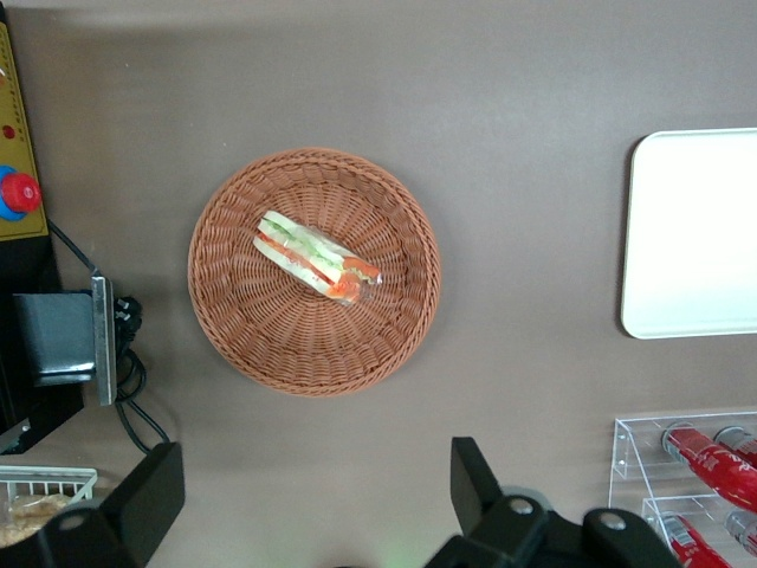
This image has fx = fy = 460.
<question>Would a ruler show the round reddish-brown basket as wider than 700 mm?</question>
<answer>no</answer>
